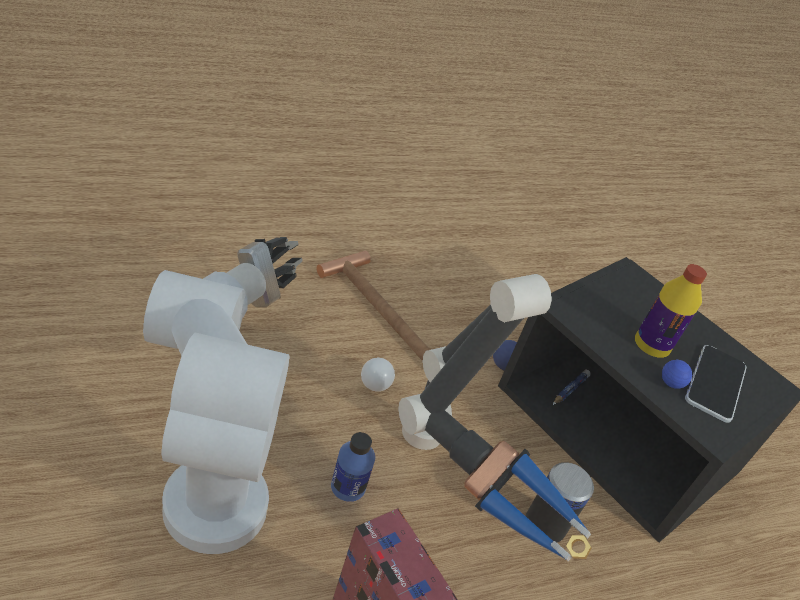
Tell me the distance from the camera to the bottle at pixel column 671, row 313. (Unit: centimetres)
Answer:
116 centimeters
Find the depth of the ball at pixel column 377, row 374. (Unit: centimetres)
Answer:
129 centimeters
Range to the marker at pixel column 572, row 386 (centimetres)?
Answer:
140 centimeters
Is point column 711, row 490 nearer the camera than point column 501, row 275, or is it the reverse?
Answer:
point column 711, row 490
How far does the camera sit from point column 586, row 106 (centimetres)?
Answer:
232 centimeters
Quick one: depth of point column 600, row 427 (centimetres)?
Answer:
136 centimeters
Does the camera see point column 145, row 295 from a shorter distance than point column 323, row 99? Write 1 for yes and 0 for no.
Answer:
1
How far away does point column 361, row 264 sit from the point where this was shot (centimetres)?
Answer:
155 centimeters
